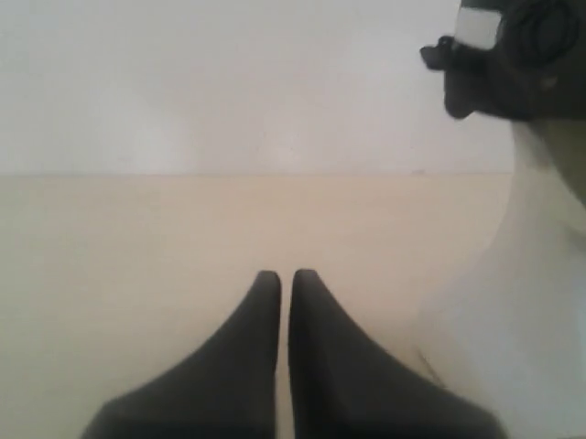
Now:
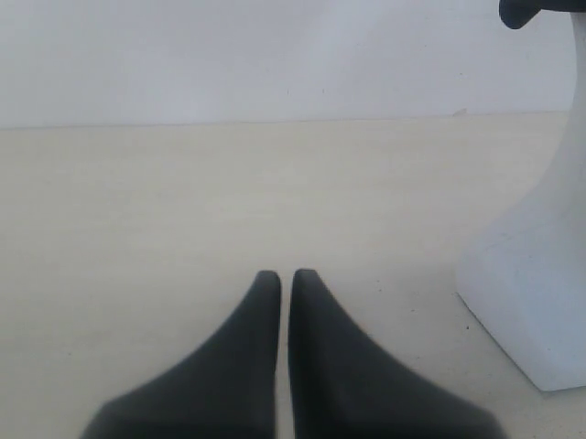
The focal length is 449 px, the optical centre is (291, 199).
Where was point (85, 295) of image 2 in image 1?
[46, 356]
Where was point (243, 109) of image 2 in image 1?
[214, 162]
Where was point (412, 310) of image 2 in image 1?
hidden
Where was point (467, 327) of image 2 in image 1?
hidden
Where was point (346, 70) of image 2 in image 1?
[314, 130]
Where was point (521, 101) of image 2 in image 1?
[475, 163]
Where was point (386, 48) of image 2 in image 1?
[351, 111]
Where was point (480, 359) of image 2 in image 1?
hidden
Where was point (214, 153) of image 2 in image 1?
[184, 205]
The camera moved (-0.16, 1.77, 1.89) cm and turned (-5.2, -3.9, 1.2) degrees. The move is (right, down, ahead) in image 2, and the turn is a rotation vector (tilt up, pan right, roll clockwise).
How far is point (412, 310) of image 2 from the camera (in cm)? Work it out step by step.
Match in image 1: hidden, so can't triangulate
Depth ≈ 37.1 cm
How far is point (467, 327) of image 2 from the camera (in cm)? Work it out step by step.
Match in image 1: hidden, so can't triangulate
Depth ≈ 35.6 cm
